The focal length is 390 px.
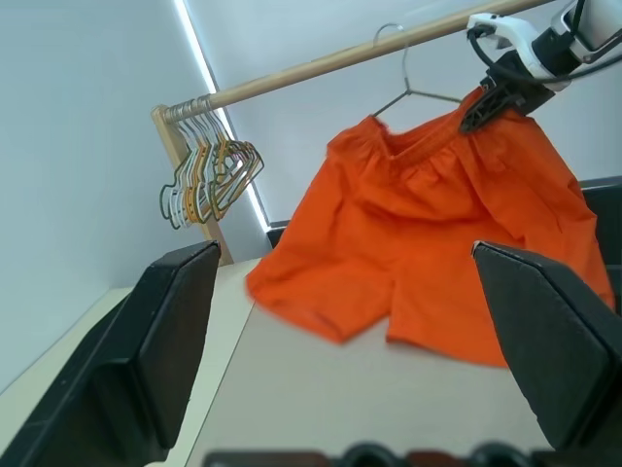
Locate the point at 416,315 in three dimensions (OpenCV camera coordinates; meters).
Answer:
(0.119, 0.093, 0.438)

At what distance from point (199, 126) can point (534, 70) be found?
0.575m

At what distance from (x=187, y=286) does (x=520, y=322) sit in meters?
0.072

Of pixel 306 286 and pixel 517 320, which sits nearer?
pixel 517 320

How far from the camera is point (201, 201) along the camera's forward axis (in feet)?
2.173

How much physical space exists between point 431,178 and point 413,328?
19.6 cm

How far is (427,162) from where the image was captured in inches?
19.73

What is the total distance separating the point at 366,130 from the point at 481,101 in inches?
5.76

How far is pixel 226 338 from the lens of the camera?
1.748ft

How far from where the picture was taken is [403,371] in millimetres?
385

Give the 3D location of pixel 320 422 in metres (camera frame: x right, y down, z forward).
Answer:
(0.008, 0.179, 0.363)

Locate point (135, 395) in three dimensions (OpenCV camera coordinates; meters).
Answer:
(-0.030, 0.027, 0.064)

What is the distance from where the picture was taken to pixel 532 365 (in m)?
0.079

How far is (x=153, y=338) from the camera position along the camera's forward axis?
0.064 metres

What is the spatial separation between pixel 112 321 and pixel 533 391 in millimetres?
82

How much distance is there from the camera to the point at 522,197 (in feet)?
1.513

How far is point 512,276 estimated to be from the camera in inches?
3.43

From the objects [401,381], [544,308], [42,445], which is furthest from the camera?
[401,381]

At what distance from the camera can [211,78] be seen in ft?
4.315

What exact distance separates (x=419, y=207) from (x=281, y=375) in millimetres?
278

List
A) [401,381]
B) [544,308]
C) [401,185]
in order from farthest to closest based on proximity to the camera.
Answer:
[401,185] > [401,381] > [544,308]

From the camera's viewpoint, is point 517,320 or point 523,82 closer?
point 517,320

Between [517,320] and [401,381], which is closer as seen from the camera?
[517,320]
